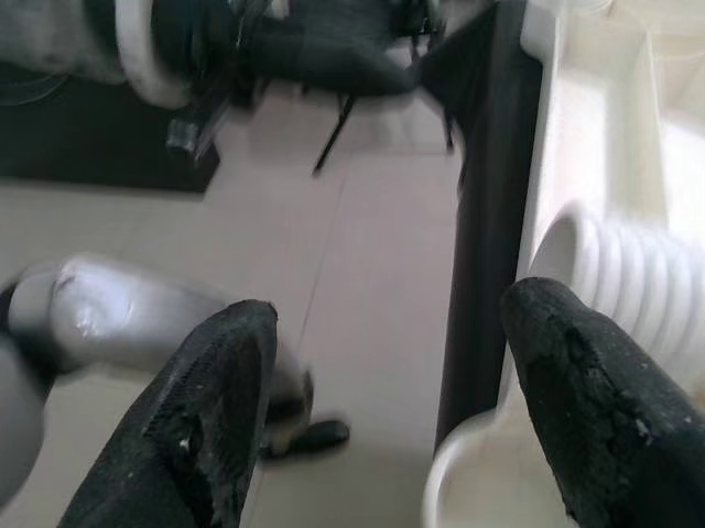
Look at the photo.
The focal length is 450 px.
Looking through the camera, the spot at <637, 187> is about 20.4 cm away.
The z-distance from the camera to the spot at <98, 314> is 32.9 cm.
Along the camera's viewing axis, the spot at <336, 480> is 83.1 cm out.
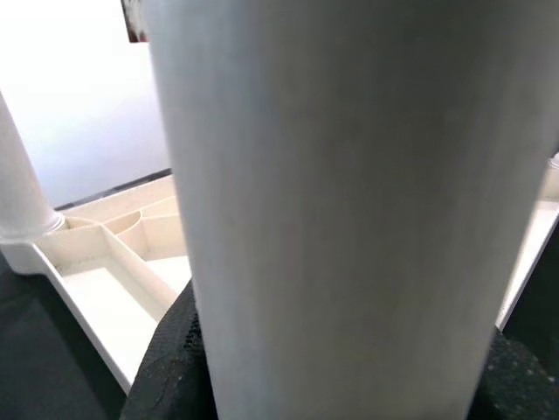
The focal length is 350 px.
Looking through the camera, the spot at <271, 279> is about 5.3 cm away.
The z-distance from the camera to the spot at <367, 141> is 4.3 cm.
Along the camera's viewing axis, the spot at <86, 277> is 28.7 cm out.
